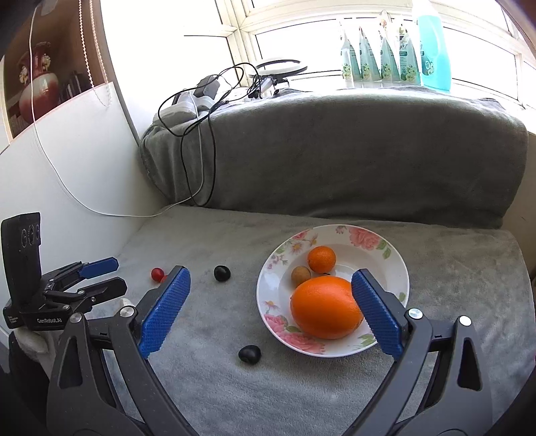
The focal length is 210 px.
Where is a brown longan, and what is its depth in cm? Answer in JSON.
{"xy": [300, 275], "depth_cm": 24.2}
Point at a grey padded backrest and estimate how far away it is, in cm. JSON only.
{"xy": [334, 151], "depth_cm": 28.7}
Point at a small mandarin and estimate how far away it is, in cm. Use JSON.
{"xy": [321, 258], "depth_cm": 24.2}
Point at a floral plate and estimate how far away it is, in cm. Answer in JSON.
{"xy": [395, 265], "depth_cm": 20.9}
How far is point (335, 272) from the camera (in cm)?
25.1
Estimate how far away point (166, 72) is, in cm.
47.0
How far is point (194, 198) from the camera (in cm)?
48.8
